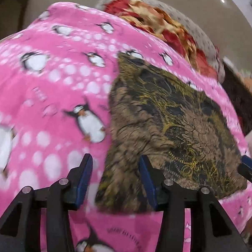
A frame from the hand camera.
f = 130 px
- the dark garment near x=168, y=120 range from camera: 0.18 m.
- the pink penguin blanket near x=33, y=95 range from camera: 0.11 m.
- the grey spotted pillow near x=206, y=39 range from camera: 0.75 m.
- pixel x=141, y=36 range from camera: 0.29 m.
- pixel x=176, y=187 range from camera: 0.07 m.
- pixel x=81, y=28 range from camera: 0.22 m.
